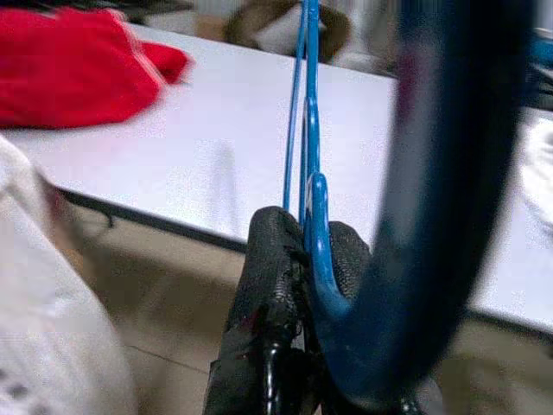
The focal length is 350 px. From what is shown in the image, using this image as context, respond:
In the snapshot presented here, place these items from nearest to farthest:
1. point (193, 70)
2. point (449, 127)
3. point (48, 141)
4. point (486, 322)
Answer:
point (449, 127) → point (486, 322) → point (48, 141) → point (193, 70)

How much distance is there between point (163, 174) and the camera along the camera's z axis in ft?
1.129

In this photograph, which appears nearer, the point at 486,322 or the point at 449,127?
the point at 449,127

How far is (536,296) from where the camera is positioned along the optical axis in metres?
0.259

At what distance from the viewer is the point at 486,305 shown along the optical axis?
0.249 m

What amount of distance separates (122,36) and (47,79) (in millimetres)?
117

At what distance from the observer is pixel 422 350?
6.2 centimetres

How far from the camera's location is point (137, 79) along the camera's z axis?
0.443 m

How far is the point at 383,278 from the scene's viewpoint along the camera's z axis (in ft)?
0.213

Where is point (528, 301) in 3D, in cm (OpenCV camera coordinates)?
(18.3, 7.1, 25.4)

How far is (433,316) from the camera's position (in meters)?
0.060

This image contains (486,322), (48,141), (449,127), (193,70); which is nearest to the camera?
(449,127)

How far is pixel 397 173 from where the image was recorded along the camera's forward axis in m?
0.063

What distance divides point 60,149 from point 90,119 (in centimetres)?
5.6

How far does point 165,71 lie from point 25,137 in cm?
23.9

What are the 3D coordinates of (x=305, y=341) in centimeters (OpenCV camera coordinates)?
(0.6, 2.6, 6.6)

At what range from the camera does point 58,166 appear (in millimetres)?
334

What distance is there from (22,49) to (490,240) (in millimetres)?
466

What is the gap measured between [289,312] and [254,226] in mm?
25

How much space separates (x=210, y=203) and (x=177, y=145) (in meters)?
0.116

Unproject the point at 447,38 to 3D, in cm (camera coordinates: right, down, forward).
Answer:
(2.0, -1.9, 4.0)

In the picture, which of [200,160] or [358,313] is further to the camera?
[200,160]
